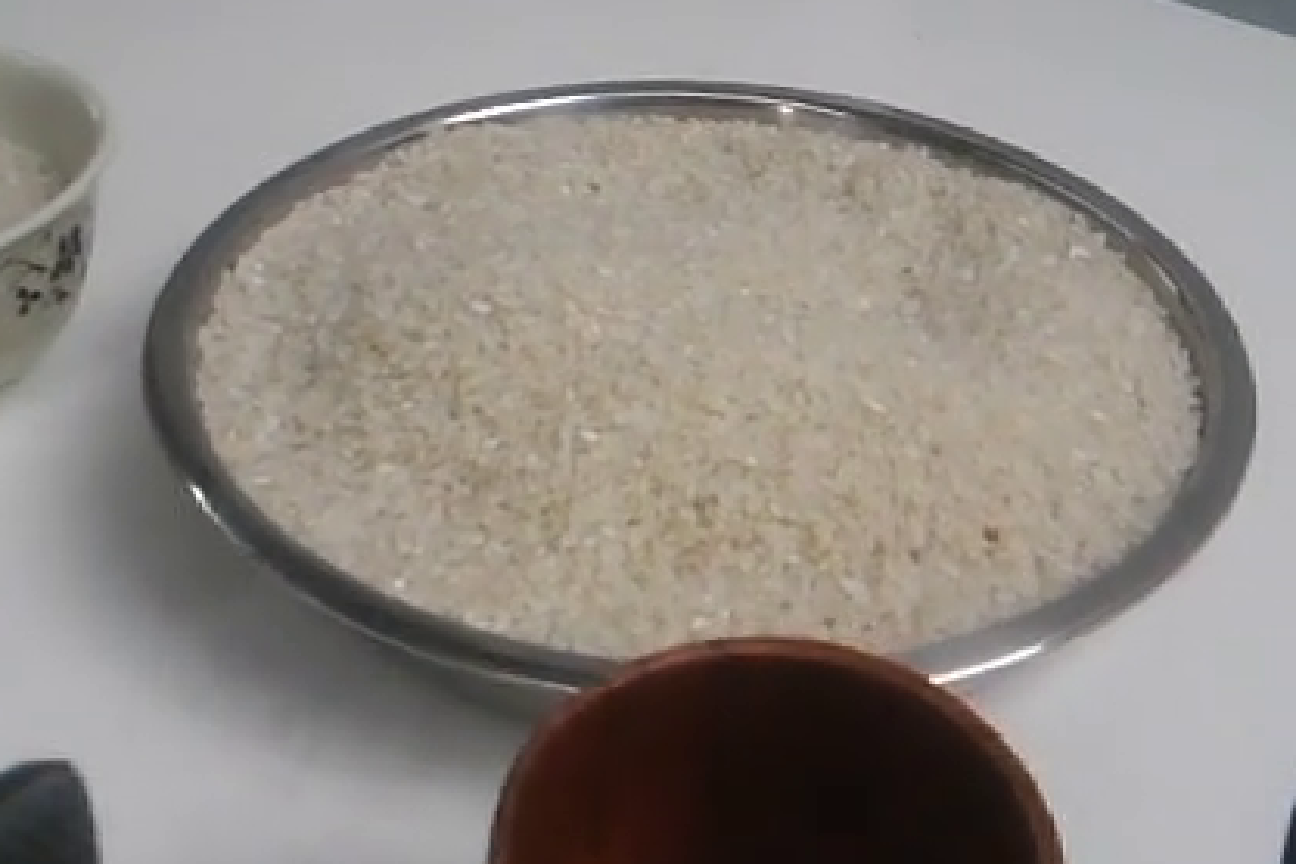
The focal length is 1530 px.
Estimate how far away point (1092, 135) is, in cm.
49.8
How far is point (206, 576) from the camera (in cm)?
32.4
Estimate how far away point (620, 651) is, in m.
0.266
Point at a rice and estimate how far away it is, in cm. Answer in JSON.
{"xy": [623, 386], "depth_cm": 30.8}
